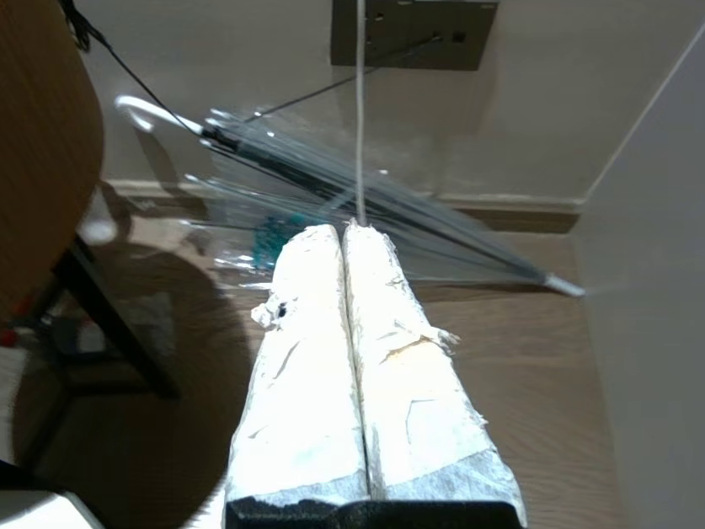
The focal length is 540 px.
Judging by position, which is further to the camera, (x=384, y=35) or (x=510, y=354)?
(x=510, y=354)

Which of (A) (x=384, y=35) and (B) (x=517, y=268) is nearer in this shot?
(A) (x=384, y=35)

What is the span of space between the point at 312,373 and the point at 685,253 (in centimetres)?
66.7

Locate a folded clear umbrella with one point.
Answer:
(316, 177)

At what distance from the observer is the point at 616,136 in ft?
2.506

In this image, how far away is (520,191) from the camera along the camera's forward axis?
87.6cm

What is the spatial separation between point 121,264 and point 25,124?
23.16 inches

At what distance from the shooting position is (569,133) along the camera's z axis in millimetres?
763

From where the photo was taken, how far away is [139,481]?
27.32 inches

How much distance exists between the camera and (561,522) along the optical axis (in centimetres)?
73.1

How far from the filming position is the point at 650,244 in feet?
2.304

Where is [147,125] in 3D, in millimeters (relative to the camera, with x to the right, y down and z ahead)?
(-285, -193, 732)

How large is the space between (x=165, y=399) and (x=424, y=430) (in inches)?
29.33

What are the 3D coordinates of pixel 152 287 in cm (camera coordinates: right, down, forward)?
(-31.6, 3.7, 82.9)

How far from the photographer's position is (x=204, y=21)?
0.606 m

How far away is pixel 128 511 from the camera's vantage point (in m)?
0.677

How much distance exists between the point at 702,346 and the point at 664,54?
0.323 metres
